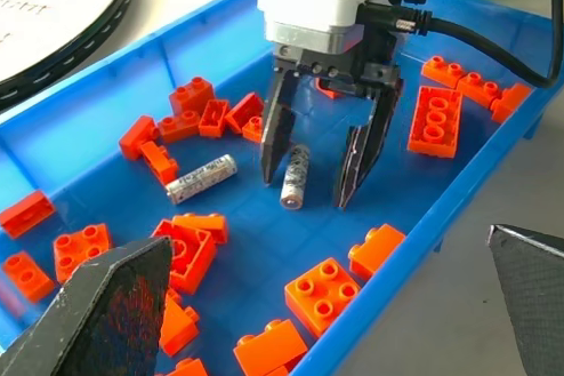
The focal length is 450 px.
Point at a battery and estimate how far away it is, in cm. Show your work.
Location: (224, 167)
Edges: (168, 196), (234, 161)
Size in pixels = √((234 − 168)² + (196 − 161)²) = 75 px
Physical size ≈ 4.5 cm
Depth = focal length × physical size ÷ size in pixels = 450 × 4.5 ÷ 75 = 27.0 cm
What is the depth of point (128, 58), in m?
0.28
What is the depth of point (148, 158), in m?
0.28
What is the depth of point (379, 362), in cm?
21.2
